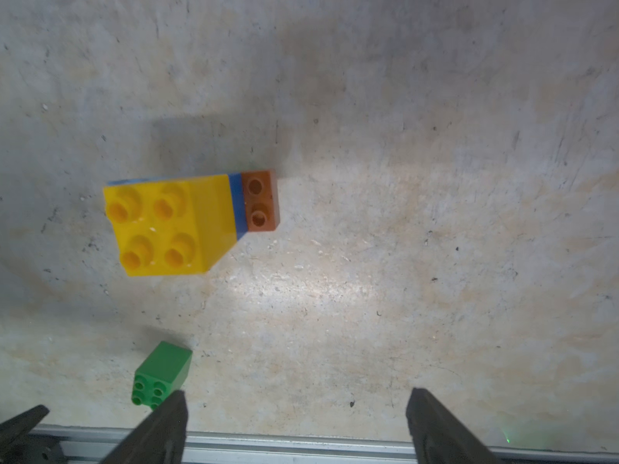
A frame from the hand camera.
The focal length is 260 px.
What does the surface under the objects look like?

It is greyish and worn, with brownish stains and small dark specks.

Say the depth of the surface at <425, 406>.

about 81 mm

Tell which is farther away: the yellow brick at <160, 229> or the orange-brown brick at <260, 201>.

the orange-brown brick

Does the surface at <301, 87> or the surface at <213, 364> sit farther from the camera?

the surface at <213, 364>

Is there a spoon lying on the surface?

No, there isn't.

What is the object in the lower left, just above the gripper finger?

A green toy brick

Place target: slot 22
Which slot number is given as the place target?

The place target is slot 22.

